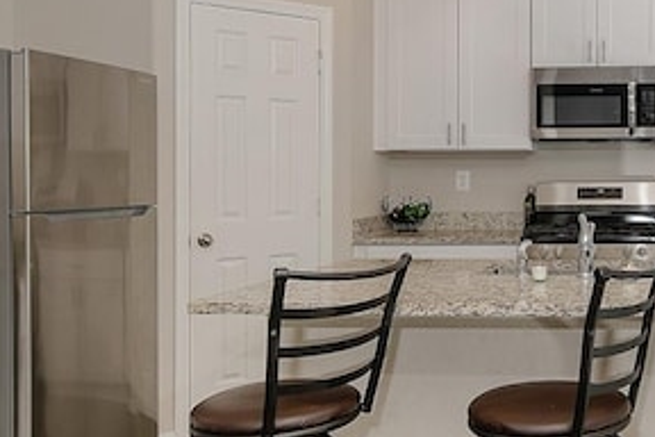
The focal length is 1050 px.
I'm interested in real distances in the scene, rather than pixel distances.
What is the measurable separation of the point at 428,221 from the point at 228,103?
5.42 feet

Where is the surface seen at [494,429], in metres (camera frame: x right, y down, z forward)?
(0.36, 0.45, 2.26)

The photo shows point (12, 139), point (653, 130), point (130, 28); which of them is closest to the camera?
point (12, 139)

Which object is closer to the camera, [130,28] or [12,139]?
[12,139]

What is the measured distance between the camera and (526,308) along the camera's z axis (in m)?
2.34

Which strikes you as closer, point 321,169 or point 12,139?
point 12,139

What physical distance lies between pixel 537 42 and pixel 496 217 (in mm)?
1050

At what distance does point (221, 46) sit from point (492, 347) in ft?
7.96

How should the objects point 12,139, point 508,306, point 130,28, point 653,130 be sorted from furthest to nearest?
point 653,130
point 130,28
point 12,139
point 508,306

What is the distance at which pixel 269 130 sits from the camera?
4.91m

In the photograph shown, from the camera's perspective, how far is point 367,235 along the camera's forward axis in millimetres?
5397

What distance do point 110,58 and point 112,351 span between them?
1.31 metres

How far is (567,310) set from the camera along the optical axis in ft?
7.73

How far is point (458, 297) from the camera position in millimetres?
2498

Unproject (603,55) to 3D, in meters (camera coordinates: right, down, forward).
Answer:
(1.46, -0.86, 5.45)

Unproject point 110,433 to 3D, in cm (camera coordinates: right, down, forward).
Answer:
(-82, 81, 401)

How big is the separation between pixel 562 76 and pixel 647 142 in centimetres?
71

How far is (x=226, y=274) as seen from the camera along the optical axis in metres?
4.79

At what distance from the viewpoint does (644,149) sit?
580 centimetres

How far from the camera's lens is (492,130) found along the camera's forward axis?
5563 mm

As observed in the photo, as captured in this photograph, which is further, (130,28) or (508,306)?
(130,28)

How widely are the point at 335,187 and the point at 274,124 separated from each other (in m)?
0.46

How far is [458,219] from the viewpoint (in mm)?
5989
